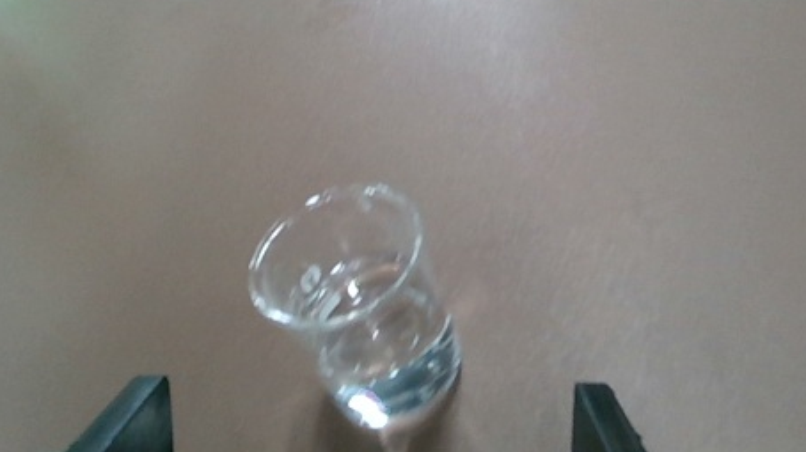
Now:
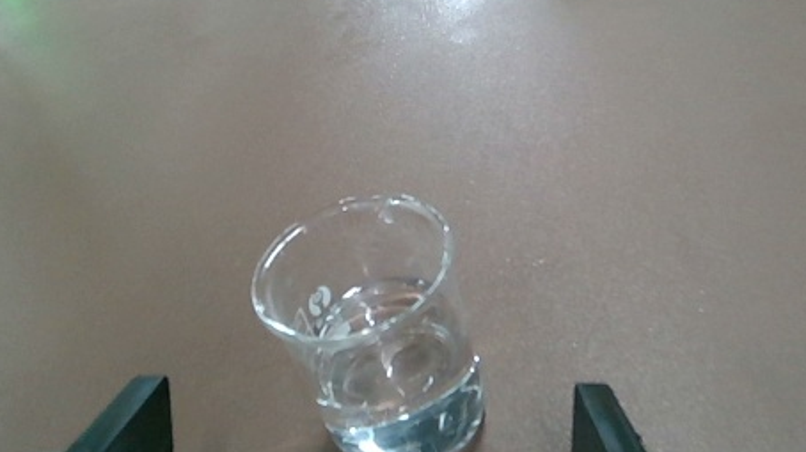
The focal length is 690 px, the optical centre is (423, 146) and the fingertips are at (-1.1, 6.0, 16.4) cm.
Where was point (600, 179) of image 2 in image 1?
[565, 144]
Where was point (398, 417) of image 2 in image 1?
[386, 376]
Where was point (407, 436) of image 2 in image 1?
[395, 390]
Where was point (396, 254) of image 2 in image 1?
[375, 236]
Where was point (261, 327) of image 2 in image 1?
[261, 315]
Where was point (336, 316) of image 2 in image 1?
[326, 290]
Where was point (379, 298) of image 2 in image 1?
[362, 271]
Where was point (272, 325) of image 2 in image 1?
[270, 315]
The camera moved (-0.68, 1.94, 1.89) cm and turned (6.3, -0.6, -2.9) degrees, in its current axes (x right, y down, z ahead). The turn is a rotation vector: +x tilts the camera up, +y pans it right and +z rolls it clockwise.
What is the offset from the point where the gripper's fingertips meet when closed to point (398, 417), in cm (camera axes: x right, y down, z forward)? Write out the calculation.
In image 1: (386, 376)
Lens distortion: small
Corrected for the turn = (386, 376) rotated by (-6.3, 0.6, 2.9) degrees = (378, 462)
Shift in y = 462 - 417 = 45 px
Pixels from centre = 462 - 146 = 316 px
Depth = (focal length * move down - pixels from centre * move ahead) / shift = (690 * 1.94 - 316 * 1.89) / 45 = (1338.6 - 597.24) / 45 = 741.36 / 45 = 16.5 cm
Right of the camera = (x - centre x) * depth / focal length = (398 - 423) * 16.5 / 690 = -0.6 cm
Down from the camera = (y - centre y) * depth / focal length = (417 - 146) * 16.5 / 690 = 6.5 cm
Offset = (right, down, depth) - fingertips = (-0.6, 6.5, 16.5) - (-1.1, 6.0, 16.4) = (0.5, 0.5, 0.1) cm
Is that point where the fingertips would close? yes
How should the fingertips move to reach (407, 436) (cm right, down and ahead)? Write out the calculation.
In image 1: (395, 390)
Lens distortion: small
Corrected for the turn = (395, 390) rotated by (-6.3, 0.6, 2.9) degrees = (386, 477)
Shift in y = 477 - 436 = 41 px
Pixels from centre = 477 - 146 = 331 px
Depth = (focal length * move down - pixels from centre * move ahead) / shift = (690 * 1.94 - 331 * 1.89) / 41 = (1338.6 - 625.59) / 41 = 713.01 / 41 = 17.4 cm
Right of the camera = (x - centre x) * depth / focal length = (407 - 423) * 17.4 / 690 = -0.4 cm
Down from the camera = (y - centre y) * depth / focal length = (436 - 146) * 17.4 / 690 = 7.3 cm
Offset = (right, down, depth) - fingertips = (-0.4, 7.3, 17.4) - (-1.1, 6.0, 16.4) = (0.7, 1.3, 1.0) cm
Is that point where the fingertips would close? maybe
